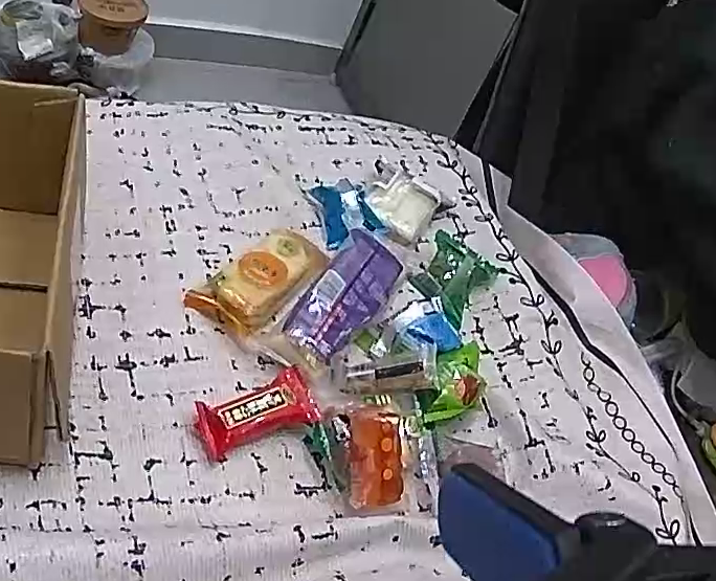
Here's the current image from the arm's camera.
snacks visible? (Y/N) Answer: Y
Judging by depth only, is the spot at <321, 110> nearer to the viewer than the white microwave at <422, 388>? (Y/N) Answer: Not in this picture
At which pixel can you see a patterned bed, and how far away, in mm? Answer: <90, 560>, 339 millimeters
